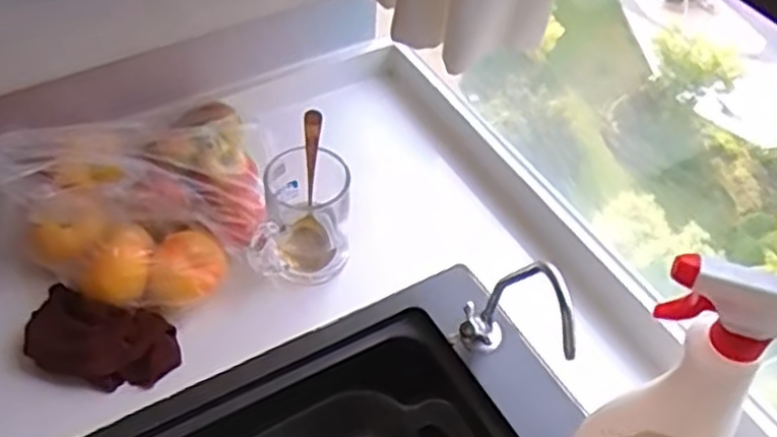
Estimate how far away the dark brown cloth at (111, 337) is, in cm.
68.2
